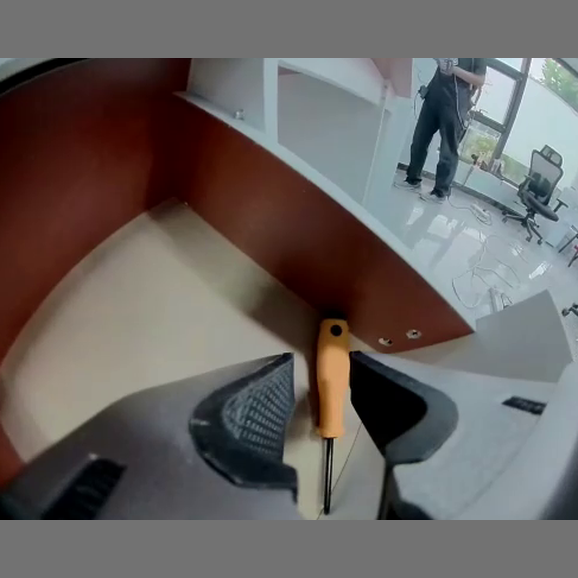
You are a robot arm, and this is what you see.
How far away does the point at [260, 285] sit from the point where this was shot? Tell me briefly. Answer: 15.8 cm or so.
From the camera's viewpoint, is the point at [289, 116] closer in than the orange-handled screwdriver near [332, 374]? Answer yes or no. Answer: no
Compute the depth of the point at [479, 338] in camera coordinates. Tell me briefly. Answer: Looks like 8.2 cm.
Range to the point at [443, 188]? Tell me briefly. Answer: It's about 115.9 cm away.
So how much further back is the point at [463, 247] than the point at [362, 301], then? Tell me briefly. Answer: 75.8 cm farther.
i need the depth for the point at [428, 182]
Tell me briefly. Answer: 163.1 cm, roughly.
